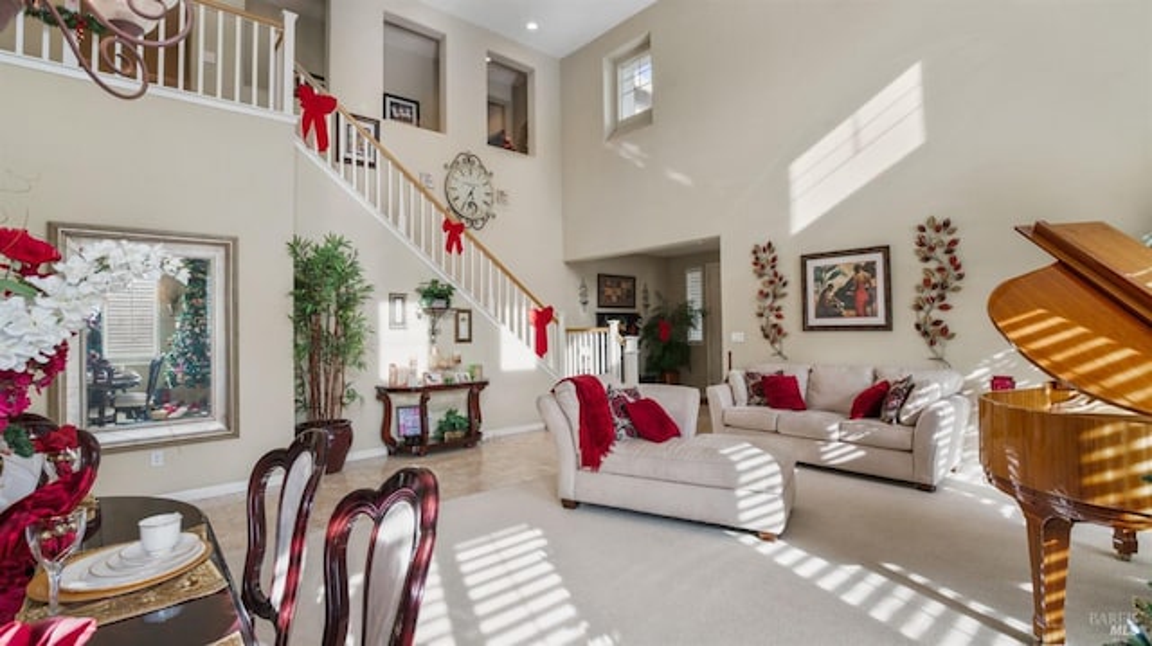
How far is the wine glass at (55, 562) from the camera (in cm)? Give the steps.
Edges: (84, 505), (47, 615)
Physical size ≈ 24.5 cm
Size in pixels = √((84 - 47)² + (615 - 505)²) = 116 px
Focal length ≈ 530 px
Distance from the camera = focal length × physical size / size in pixels = 530 × 24.5 / 116 = 111.9 cm
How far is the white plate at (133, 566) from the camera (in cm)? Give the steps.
Edges: (60, 578), (206, 550)
Physical size ≈ 37.0 cm
Size in pixels = √((206 - 60)² + (578 - 550)²) = 149 px
Distance from the camera = focal length × physical size / size in pixels = 530 × 37.0 / 149 = 131.6 cm
